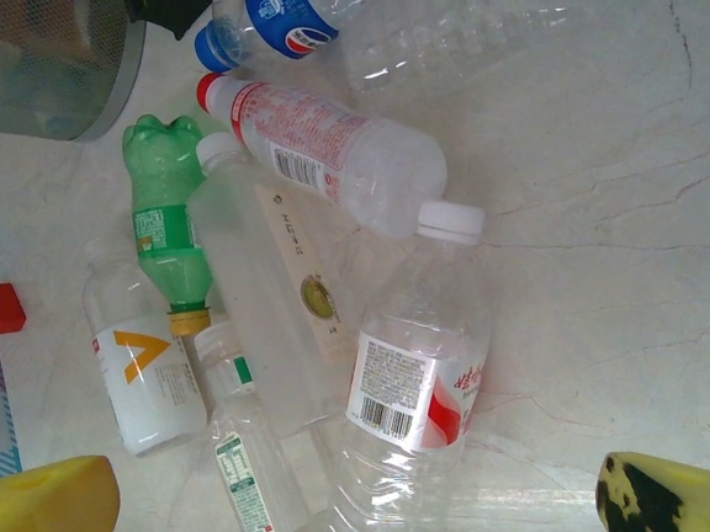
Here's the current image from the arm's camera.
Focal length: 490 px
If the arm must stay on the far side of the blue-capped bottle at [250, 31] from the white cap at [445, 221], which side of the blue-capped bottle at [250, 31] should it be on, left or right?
Left
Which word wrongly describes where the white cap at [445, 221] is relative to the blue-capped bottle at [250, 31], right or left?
Left
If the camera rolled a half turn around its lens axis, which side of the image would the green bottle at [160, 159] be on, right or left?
Right
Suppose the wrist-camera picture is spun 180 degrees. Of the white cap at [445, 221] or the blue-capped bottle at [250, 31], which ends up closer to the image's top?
The white cap
